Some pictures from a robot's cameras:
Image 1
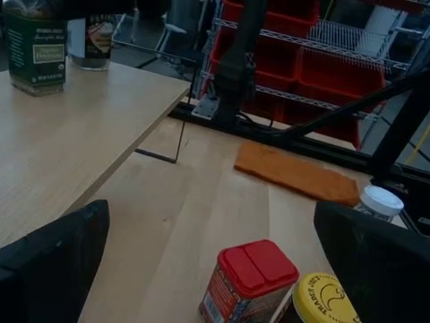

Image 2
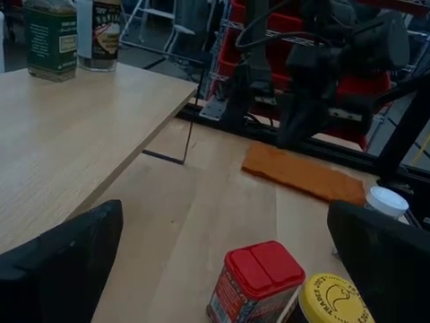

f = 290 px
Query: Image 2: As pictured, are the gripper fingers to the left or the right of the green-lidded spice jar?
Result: right
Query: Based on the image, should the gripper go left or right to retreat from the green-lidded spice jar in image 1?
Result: right
